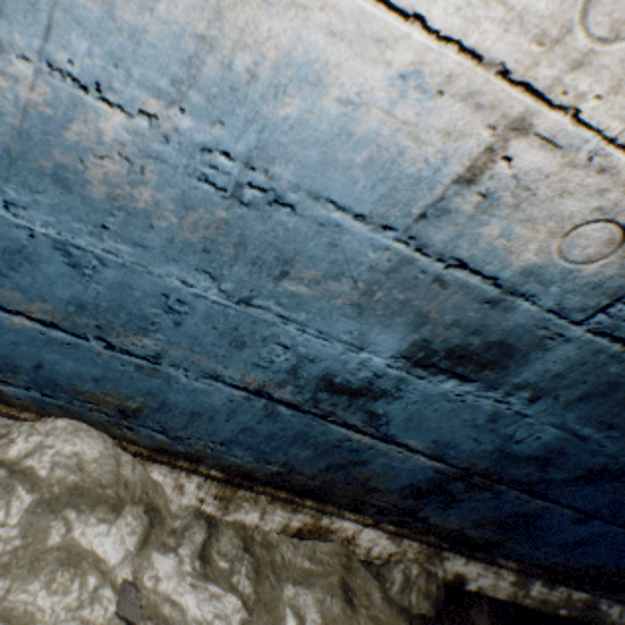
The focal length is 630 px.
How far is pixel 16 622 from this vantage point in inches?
59.7

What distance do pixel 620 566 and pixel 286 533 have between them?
129 centimetres

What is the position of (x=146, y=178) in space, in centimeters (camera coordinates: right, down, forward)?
(-31, -25, 114)

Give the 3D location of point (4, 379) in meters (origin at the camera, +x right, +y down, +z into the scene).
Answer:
(-0.84, 0.18, 1.62)

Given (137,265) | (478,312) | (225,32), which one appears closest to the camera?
(225,32)

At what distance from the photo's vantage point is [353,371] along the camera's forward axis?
1594mm

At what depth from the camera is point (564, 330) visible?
148 centimetres

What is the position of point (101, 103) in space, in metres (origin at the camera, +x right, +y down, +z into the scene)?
(-0.36, -0.35, 1.02)

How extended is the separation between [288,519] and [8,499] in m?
0.93

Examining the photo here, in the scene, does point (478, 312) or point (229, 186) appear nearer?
point (229, 186)

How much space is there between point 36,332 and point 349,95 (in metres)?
0.94

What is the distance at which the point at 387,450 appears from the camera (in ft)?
6.20

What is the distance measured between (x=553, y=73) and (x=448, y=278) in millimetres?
446

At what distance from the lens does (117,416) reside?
5.78ft

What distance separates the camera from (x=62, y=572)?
1598mm

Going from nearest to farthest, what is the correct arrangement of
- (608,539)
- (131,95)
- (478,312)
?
(131,95), (478,312), (608,539)

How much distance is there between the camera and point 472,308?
4.66ft

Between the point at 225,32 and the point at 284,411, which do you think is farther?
the point at 284,411

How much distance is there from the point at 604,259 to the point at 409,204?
411mm

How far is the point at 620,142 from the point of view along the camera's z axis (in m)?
1.12

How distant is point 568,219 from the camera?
48.8 inches

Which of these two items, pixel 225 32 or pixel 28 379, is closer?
pixel 225 32

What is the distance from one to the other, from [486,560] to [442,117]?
6.35ft
